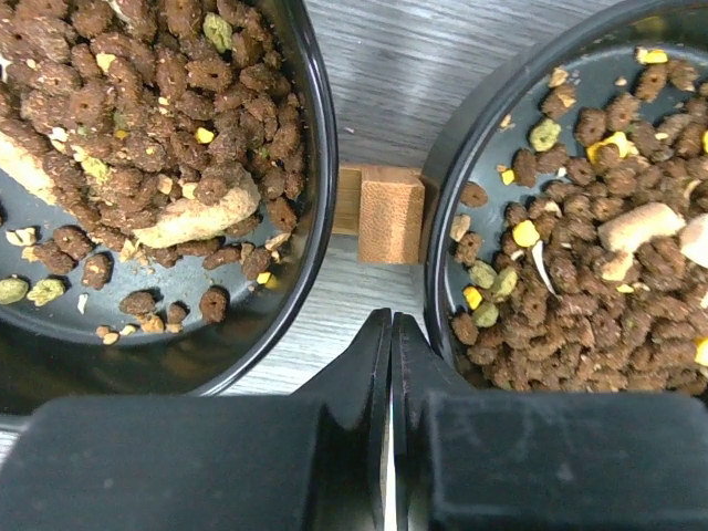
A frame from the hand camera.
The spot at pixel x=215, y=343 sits 13cm from the camera.
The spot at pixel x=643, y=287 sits 12cm from the camera.
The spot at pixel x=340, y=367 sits 10cm from the camera.
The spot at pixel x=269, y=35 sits 11cm from the camera.
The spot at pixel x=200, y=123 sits 12cm from the camera.
